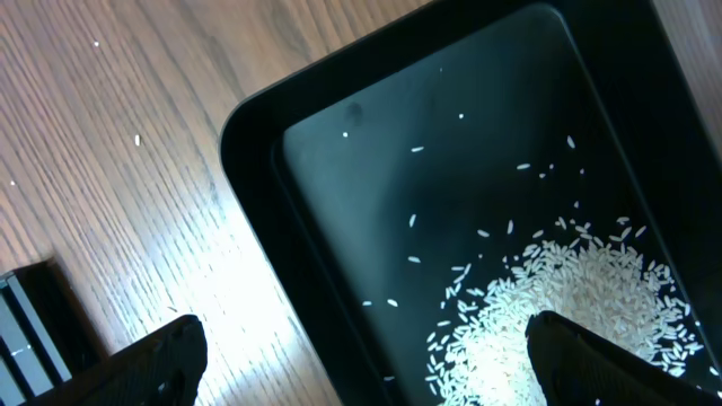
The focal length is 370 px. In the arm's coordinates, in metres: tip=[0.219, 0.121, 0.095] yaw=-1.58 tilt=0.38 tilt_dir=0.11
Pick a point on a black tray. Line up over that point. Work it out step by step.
Black tray: at (557, 68)
Spot straight below the gripper: (371, 252)
Gap right in the image ≈ 0.092 m
Gap up in the image ≈ 0.095 m
Image right, in the arm's axes = (cos(yaw), sin(yaw)) = (cos(-1.58), sin(-1.58)) = (-0.009, -1.000)
Image up, in the arm's axes = (-sin(yaw), cos(yaw)) = (1.000, -0.009)
Move = gap right × image right + gap up × image up = 0.092 × (-0.009, -1.000) + 0.095 × (1.000, -0.009) = (0.094, -0.093) m
Goal = tip + move = (0.219, 0.121) + (0.094, -0.093) = (0.313, 0.028) m
Length of the move = √(0.094² + (-0.093)²) = 0.132 m
Lined up before the move (within 0.02 m)? 0.132 ≥ 0.02, so no
